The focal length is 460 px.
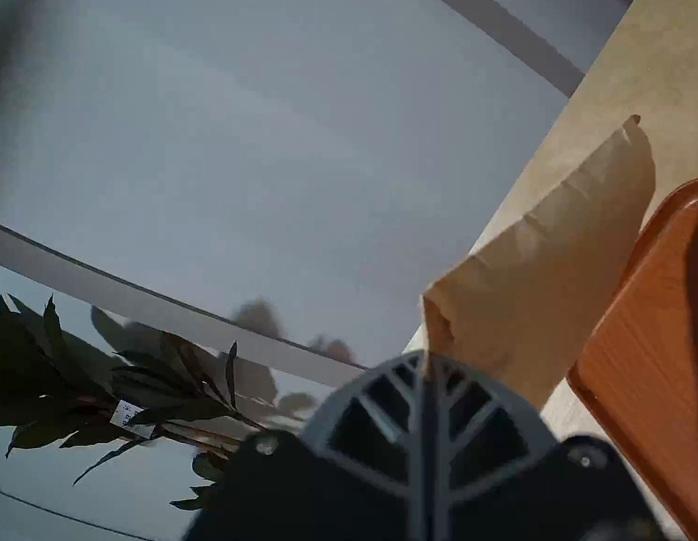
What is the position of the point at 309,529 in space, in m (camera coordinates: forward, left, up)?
(0.065, 0.006, -0.037)

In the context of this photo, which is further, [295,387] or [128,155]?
[295,387]

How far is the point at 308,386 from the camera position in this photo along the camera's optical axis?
5.493 ft

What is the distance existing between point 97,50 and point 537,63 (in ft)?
4.720

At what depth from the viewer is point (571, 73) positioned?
149.4cm

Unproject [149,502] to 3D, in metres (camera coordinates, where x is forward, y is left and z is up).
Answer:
(2.017, 0.890, -1.017)

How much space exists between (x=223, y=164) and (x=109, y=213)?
409 mm

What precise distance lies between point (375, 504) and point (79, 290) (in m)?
1.633

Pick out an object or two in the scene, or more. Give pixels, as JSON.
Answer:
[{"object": "envelope", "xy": [541, 281]}]

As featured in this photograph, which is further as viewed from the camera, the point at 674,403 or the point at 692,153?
the point at 692,153

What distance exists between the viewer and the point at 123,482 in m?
1.953

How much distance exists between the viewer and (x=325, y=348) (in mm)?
1854

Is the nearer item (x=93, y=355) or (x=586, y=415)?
(x=586, y=415)

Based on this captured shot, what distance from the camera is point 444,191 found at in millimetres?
1422

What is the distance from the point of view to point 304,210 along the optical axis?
5.246ft

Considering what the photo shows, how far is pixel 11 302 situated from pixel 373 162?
1232 mm

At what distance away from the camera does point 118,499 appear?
78.50 inches

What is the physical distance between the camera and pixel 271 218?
1.597 metres
